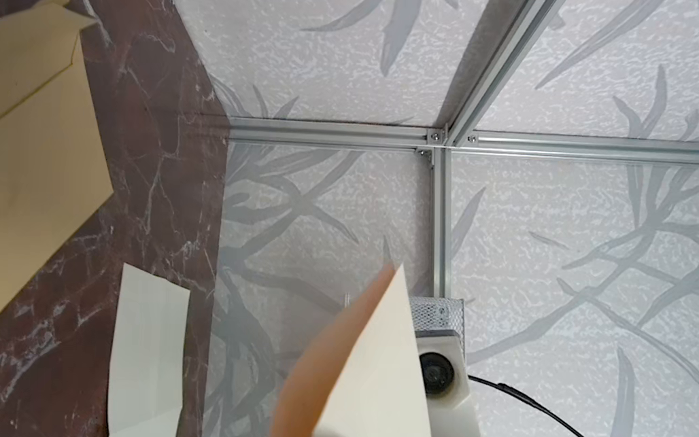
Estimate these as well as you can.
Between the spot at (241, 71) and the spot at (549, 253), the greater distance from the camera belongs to the spot at (549, 253).
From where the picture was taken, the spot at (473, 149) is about 83.8 cm away.
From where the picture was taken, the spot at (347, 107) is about 77.8 cm away.
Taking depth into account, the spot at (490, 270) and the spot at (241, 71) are 51.4 cm apart.
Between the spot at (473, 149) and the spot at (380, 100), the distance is 20.1 cm.
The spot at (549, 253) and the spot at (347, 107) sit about 42.6 cm from each other.
